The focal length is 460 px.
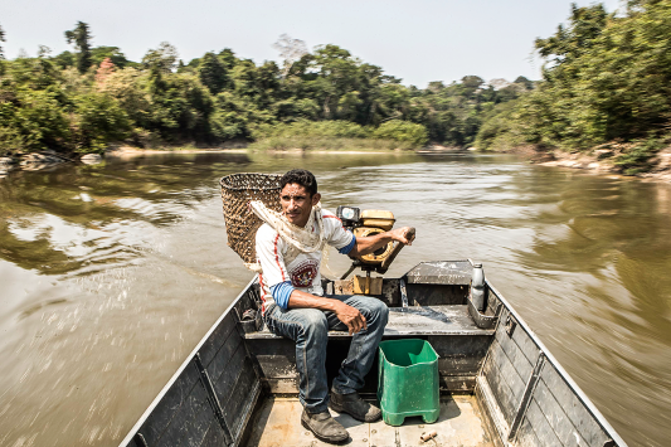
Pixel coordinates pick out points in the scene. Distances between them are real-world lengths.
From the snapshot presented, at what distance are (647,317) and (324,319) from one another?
179 inches

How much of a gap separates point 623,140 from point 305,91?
46.6 meters

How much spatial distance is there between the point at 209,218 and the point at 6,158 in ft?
40.4

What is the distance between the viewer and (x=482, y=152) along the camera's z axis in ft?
164

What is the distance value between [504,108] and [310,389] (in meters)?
68.4

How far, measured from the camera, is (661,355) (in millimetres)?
4483

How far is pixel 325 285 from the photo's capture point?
12.6 feet

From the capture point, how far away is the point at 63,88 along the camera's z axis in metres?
24.3

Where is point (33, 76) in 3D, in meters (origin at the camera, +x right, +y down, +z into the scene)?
(-14.81, -7.22, 22.05)

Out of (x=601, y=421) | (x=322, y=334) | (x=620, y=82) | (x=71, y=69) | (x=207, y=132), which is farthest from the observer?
(x=207, y=132)

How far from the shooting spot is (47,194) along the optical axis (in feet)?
41.7

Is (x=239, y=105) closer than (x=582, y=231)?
No

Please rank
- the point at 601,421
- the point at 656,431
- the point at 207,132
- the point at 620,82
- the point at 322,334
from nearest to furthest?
the point at 601,421 → the point at 322,334 → the point at 656,431 → the point at 620,82 → the point at 207,132

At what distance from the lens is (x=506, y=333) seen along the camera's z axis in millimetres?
2800

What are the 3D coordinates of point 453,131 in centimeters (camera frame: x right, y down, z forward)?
(1679, -1310, 6613)

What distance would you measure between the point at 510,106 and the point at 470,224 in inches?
2152

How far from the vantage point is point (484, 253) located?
27.0 feet

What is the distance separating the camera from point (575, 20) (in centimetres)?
2674

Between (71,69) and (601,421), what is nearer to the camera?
(601,421)

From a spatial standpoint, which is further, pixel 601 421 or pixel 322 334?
pixel 322 334

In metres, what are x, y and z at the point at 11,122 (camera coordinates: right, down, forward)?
(-12.53, -3.91, 17.39)

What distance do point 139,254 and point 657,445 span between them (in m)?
6.98

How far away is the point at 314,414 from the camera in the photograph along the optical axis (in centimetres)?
260
